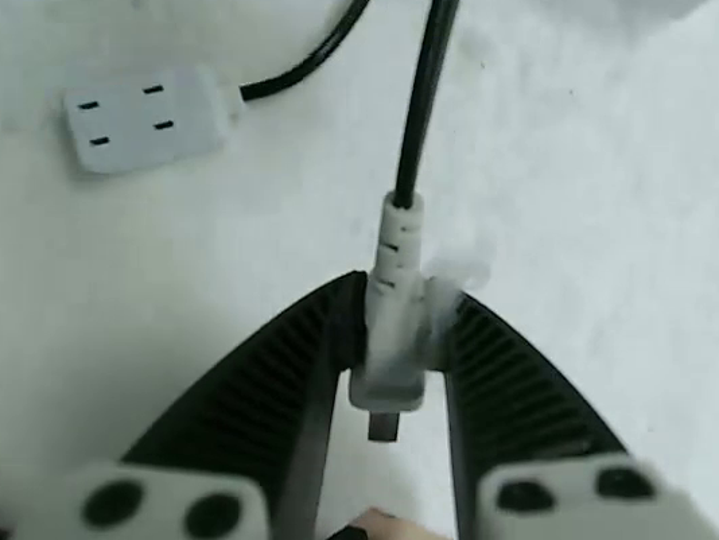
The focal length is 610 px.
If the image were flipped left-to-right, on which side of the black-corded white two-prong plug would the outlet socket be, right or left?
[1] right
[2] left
1
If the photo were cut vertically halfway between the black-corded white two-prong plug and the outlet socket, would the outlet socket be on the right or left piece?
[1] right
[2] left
2
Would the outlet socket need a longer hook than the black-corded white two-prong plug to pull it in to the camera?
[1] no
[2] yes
2
